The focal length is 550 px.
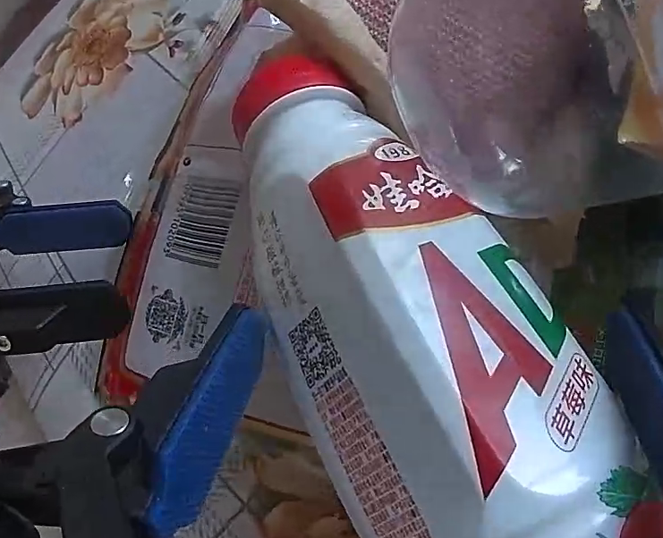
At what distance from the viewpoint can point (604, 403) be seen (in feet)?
0.285

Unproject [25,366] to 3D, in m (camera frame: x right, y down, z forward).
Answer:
(-0.125, 0.044, 0.198)

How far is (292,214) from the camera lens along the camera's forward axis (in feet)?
0.350

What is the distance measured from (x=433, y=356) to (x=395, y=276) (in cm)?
1.5

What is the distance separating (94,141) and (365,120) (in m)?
0.153

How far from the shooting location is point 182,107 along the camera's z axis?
0.206m

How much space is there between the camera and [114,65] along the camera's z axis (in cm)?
23.2

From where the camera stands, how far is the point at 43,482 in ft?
0.235

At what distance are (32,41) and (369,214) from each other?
0.912 feet

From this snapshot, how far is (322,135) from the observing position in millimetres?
112

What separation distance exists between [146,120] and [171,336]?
9.2cm

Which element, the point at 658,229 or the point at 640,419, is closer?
the point at 640,419

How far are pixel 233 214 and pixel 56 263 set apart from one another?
0.288 ft

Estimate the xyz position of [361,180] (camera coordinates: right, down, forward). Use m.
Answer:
(0.005, -0.016, 0.101)

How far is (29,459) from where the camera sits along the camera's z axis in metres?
0.076

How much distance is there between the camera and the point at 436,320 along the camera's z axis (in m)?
0.087

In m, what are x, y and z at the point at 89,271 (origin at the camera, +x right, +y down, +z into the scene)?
(-0.093, 0.004, 0.199)

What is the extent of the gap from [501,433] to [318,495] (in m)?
0.082

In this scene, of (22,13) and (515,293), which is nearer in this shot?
(515,293)

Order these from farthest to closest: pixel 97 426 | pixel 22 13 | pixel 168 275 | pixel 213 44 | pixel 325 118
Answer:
pixel 22 13, pixel 213 44, pixel 168 275, pixel 325 118, pixel 97 426

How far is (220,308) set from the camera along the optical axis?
0.172 m

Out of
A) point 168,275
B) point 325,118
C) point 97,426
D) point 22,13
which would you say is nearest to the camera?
point 97,426

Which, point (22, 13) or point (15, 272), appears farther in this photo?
point (22, 13)
